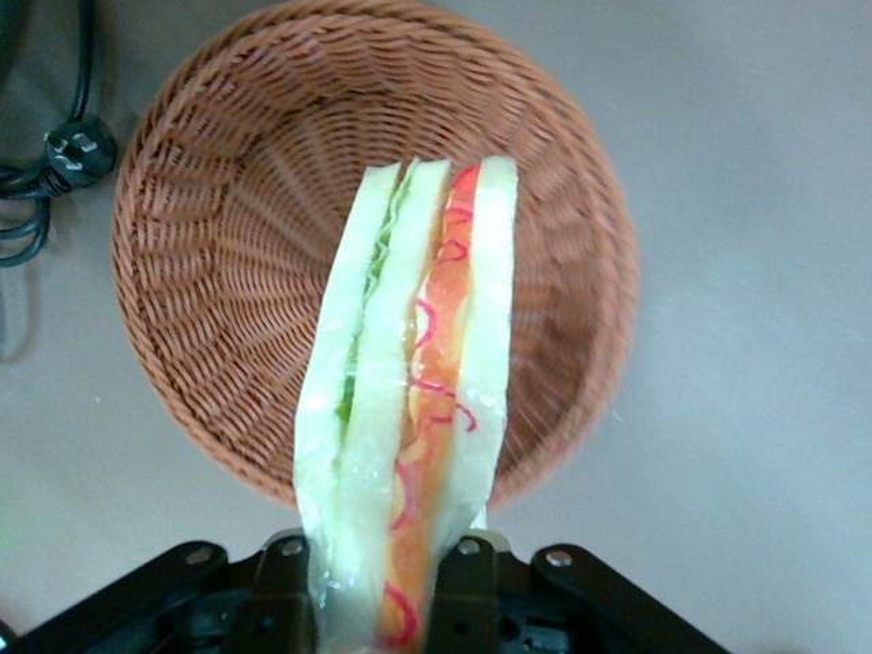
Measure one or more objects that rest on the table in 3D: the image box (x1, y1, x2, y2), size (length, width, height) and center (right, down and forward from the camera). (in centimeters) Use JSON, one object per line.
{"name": "black power plug", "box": [40, 117, 117, 196], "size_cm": [5.7, 3.4, 3.7], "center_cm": [-22.3, -10.2, 33.4]}

